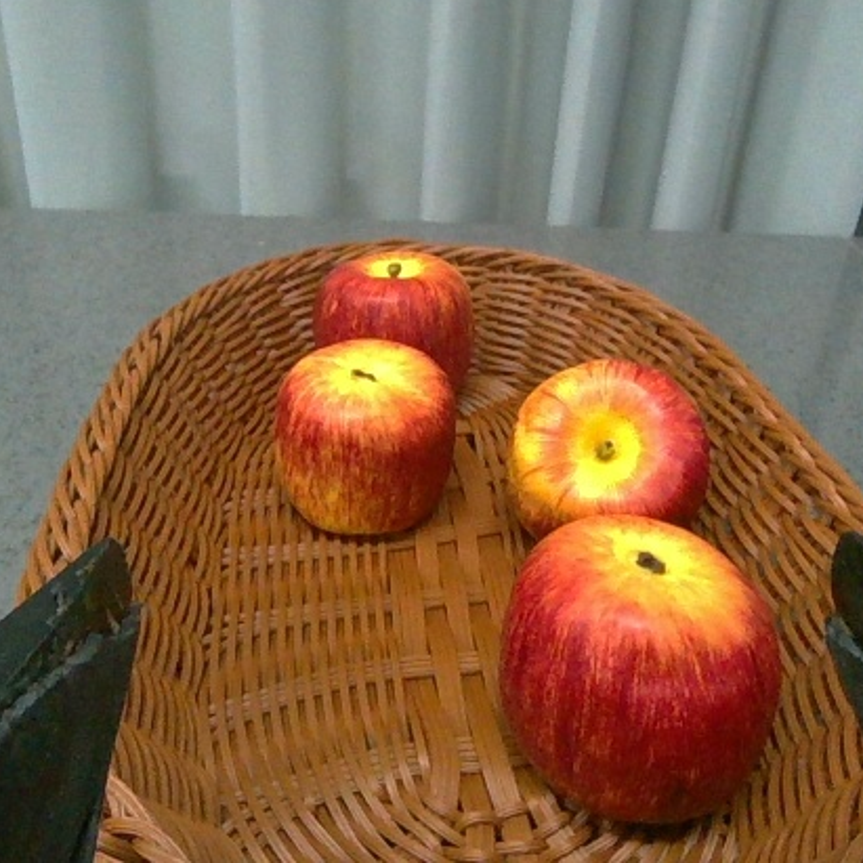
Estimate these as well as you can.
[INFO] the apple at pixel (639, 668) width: 6.6 cm
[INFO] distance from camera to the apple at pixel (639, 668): 18.8 cm
